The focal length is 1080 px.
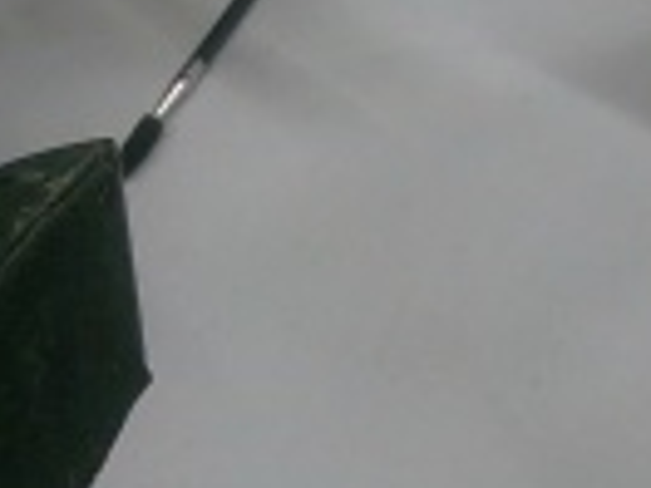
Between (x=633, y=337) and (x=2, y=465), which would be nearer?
(x=2, y=465)

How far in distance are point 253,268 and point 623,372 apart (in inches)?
4.10

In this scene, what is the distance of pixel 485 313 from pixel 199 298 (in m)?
0.077

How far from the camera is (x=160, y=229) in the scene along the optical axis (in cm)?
31.0

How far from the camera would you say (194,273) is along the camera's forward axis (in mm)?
292

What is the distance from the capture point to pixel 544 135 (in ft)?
0.964

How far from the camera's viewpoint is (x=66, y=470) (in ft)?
0.294

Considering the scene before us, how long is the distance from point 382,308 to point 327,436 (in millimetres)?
39

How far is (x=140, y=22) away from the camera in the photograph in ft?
1.327

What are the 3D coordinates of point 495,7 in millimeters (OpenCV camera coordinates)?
(57, -79, 352)

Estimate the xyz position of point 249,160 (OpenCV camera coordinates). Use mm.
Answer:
(-21, -25, 323)

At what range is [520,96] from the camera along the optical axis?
31.1cm

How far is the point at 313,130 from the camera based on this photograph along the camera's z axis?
0.326 meters

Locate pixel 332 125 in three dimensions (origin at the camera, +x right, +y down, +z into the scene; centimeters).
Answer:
(0.3, -3.6, 32.5)

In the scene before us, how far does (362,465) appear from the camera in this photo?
229 millimetres

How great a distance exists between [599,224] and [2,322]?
0.672ft

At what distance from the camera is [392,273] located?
27.1 centimetres

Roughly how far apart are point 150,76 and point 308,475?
0.607 ft
